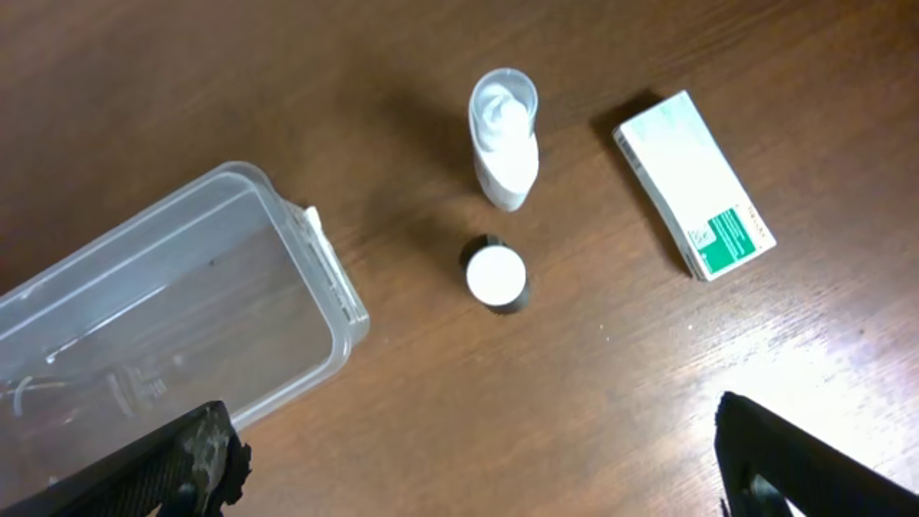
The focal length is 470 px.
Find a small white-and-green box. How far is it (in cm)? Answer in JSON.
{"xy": [695, 204], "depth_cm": 31.0}
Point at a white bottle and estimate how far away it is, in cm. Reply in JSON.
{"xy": [504, 144], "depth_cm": 23.3}
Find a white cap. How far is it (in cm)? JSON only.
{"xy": [494, 276], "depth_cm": 23.5}
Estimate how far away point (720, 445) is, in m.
0.088
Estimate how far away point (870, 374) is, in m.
0.326
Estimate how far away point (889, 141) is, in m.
0.330
